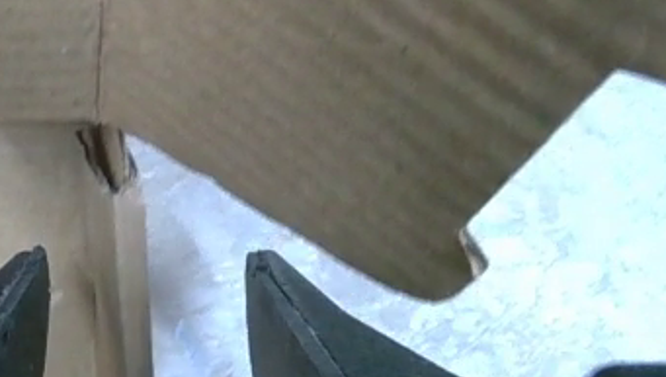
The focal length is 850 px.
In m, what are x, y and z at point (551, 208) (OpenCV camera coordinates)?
(0.046, 0.004, 0.198)

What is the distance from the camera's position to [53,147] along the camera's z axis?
160 mm

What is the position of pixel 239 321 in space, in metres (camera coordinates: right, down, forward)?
(-0.020, 0.028, 0.181)

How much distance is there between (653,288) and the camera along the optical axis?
21.1 centimetres

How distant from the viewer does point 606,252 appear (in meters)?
0.20

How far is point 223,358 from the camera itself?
182 mm

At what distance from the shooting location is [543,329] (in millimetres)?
205

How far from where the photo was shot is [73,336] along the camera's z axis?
17.0 centimetres

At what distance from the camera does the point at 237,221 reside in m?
0.18

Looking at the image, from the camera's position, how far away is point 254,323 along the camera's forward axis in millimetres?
129

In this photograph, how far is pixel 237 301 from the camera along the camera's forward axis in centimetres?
18.0
